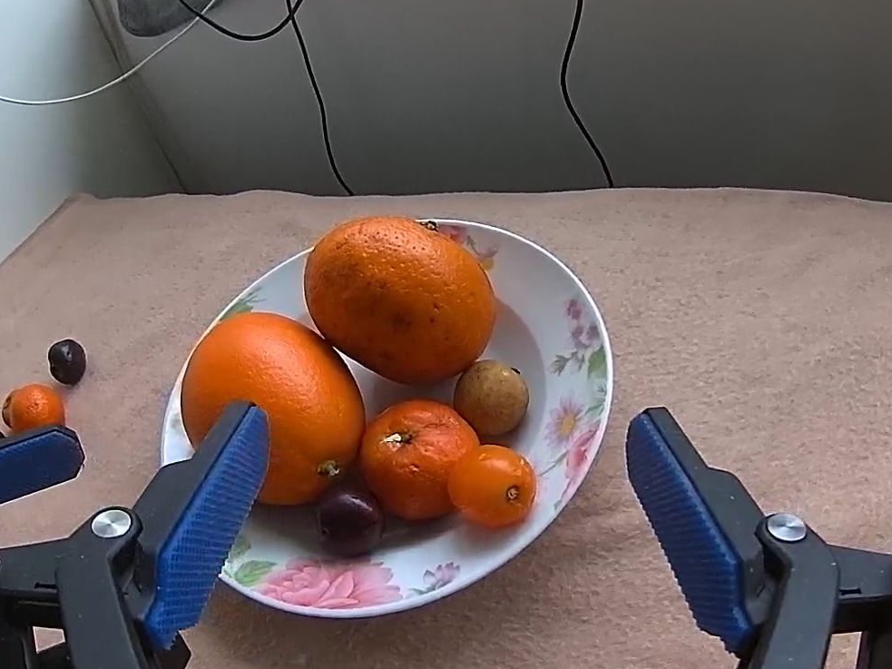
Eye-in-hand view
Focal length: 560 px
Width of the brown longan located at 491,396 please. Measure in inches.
roughly 1.0 in
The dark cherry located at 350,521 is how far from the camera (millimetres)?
That's 162 mm.
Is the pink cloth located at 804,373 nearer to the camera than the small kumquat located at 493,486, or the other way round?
The small kumquat.
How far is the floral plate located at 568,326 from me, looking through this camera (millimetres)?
Its depth is about 205 mm.
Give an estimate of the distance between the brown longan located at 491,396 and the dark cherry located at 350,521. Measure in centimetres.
About 6.4 cm apart.
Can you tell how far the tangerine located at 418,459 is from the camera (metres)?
It's 0.168 m away.
